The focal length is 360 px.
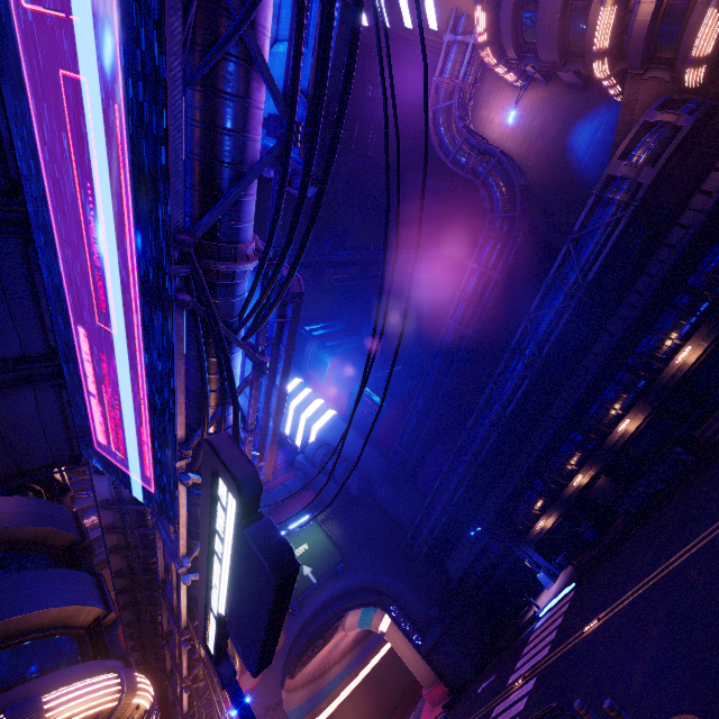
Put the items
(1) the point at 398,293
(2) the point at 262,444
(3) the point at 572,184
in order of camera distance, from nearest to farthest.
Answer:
(2) the point at 262,444
(3) the point at 572,184
(1) the point at 398,293

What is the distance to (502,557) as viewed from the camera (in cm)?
3050

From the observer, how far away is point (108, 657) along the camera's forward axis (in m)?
11.2

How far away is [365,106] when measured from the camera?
58.7 metres

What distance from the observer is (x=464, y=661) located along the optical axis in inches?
1161

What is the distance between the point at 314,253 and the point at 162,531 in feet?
62.5

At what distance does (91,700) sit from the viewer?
847 centimetres

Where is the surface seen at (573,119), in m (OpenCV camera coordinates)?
(16.32, -18.30, 27.42)

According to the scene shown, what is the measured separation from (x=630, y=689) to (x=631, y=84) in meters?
28.8

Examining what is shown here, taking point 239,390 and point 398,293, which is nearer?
point 239,390

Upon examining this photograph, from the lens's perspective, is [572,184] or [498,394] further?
[572,184]

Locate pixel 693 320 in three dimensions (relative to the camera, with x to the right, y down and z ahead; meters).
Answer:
(17.49, -2.03, 18.81)

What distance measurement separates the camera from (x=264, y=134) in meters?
8.25

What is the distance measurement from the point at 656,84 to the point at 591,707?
2946cm

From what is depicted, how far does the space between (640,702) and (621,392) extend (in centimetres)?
1655

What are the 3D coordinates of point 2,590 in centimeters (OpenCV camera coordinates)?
(-953, 617, 961)

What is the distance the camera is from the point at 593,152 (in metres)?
27.0

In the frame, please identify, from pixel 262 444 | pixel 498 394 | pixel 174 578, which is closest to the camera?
pixel 262 444

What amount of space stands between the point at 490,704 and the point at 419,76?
245 ft

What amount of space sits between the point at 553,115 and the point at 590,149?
4.20 m

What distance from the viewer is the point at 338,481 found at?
127ft

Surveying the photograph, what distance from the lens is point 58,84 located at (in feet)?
19.3
